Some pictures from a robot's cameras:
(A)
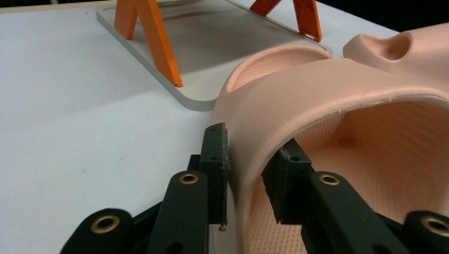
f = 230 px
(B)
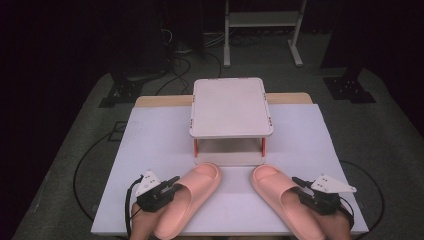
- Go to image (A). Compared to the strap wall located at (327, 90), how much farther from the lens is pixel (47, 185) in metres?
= 0.059
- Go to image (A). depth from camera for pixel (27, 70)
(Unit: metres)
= 0.219
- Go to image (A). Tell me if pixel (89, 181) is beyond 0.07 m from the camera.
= yes
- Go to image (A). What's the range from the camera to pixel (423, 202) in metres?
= 0.111
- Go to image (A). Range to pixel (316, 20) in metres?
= 0.325
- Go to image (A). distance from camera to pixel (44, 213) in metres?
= 0.127
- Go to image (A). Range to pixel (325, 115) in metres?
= 0.075
